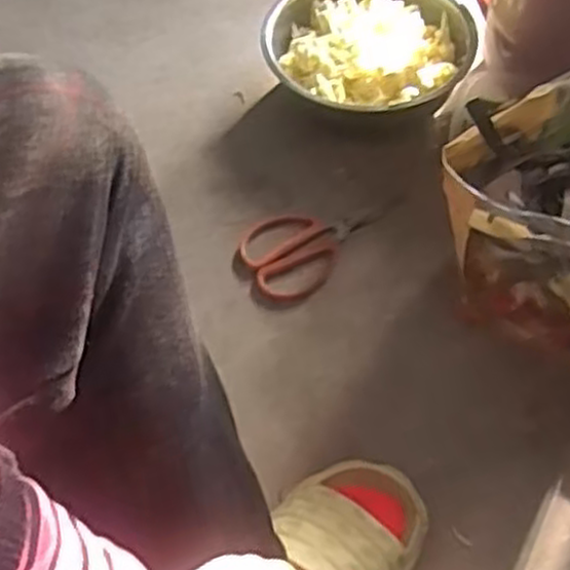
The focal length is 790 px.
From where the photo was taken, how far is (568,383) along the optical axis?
73.1cm

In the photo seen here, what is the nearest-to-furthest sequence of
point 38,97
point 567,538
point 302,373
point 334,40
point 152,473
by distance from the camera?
point 38,97
point 152,473
point 567,538
point 302,373
point 334,40

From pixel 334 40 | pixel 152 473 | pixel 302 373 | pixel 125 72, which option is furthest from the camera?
pixel 125 72

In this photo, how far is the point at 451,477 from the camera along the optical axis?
2.318ft

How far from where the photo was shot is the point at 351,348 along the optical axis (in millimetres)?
784

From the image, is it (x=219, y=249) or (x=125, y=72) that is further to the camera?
(x=125, y=72)

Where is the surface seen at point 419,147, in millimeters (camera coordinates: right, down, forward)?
(148, -152, 856)

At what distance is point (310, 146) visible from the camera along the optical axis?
2.883 ft

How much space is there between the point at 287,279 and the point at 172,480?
0.39 m

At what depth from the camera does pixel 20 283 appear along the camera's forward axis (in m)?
0.37

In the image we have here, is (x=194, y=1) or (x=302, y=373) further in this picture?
(x=194, y=1)

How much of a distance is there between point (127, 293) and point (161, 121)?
22.23 inches

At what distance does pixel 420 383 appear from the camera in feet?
2.48

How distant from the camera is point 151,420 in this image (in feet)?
1.48

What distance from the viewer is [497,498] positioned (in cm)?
69.6

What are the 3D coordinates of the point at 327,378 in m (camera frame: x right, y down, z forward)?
(0.041, 0.086, 0.770)

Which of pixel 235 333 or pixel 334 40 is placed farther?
pixel 334 40

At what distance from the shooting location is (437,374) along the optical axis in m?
0.76

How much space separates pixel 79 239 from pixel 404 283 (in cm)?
48.2

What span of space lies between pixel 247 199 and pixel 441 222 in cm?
21.0

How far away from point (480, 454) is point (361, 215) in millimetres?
272

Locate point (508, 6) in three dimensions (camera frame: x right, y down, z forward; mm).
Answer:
(260, -323, 873)

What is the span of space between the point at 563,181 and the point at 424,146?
230 millimetres
